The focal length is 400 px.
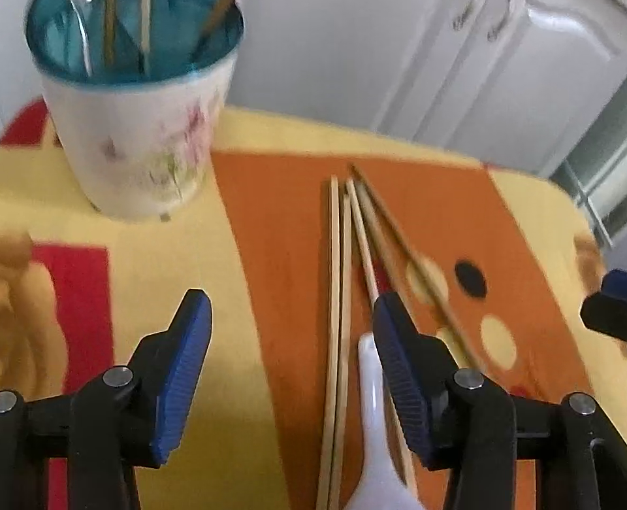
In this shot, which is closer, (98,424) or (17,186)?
(98,424)

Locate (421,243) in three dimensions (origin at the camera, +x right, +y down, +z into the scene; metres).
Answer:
(0.082, -0.008, 0.297)

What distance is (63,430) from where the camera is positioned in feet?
0.215

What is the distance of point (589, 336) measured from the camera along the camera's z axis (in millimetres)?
293

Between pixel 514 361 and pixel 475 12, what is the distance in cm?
53.2

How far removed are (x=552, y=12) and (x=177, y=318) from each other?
73.7 centimetres

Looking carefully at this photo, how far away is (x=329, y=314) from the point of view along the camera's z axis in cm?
24.3

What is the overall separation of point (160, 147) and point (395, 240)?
0.178 metres

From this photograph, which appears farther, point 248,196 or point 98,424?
point 248,196

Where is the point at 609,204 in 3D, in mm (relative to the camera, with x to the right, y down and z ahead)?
(825, -109, 893)

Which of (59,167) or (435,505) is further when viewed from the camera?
(59,167)

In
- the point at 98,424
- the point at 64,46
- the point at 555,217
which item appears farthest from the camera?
the point at 555,217

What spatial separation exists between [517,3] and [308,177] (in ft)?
1.694

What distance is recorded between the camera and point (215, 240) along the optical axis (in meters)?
0.252

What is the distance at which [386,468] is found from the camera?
19.6 centimetres

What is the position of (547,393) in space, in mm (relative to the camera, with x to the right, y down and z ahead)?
(174, 108, 252)

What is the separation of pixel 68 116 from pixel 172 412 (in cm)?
15.5

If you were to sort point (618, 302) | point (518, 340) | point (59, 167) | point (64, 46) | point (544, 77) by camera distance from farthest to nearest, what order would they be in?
point (544, 77) > point (518, 340) > point (59, 167) > point (64, 46) > point (618, 302)

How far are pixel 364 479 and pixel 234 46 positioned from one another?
0.773 feet

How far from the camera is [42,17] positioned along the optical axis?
0.484 feet

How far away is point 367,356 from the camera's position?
223mm

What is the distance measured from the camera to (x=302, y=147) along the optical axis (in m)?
0.319

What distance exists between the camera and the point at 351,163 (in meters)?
0.324
